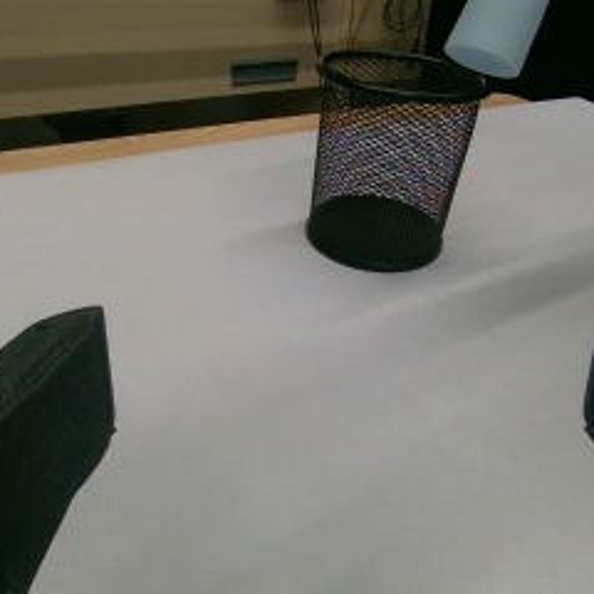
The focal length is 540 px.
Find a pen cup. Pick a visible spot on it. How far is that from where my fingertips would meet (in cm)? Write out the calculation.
Where the fingertips would meet: pixel (335, 332), depth ≈ 11.4 cm
Pen cup: pixel (399, 97), depth ≈ 24.7 cm
Ahead = object depth − fingertip depth = 24.7 − 11.4 = 13.3 cm
Right of the fingertips ≈ 4.1 cm
Down from the fingertips ≈ -9.9 cm
Straight-line distance = √(ahead² + right² + down²) = √(13.3² + 4.1² + (-9.9)²) = 17.1 cm
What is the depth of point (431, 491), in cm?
18.9
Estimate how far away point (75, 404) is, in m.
0.08
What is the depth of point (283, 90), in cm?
168.0
